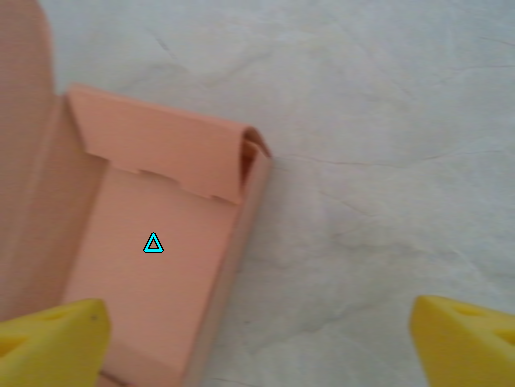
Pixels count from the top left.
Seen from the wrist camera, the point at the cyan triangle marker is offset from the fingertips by 6 centimetres left.
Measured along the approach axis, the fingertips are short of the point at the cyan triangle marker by 8 centimetres.
